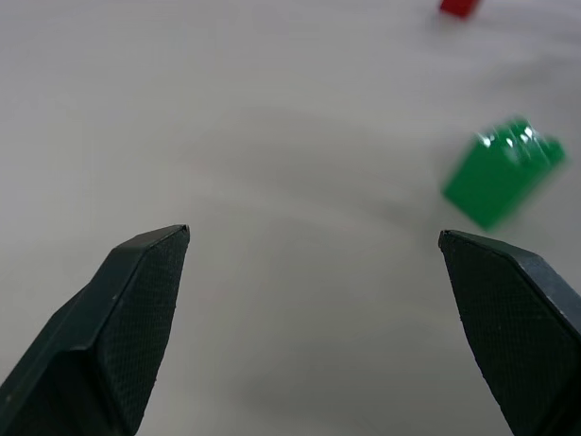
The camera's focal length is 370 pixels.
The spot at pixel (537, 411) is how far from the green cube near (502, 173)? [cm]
13.2 cm
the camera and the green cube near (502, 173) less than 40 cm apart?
Yep
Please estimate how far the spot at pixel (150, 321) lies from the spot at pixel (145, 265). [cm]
1.1 cm
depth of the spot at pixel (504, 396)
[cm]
7.2 cm
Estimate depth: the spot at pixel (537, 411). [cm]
6.4 cm
